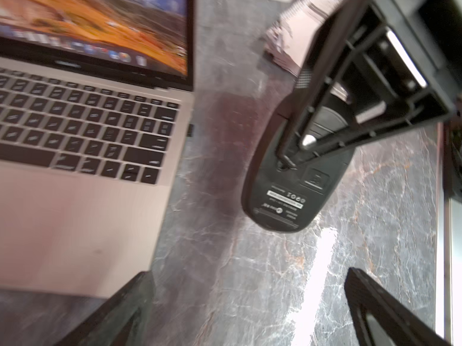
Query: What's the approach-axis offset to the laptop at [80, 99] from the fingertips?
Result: 0.174 m along the approach axis.
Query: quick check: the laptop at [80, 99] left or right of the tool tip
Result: My answer: left.
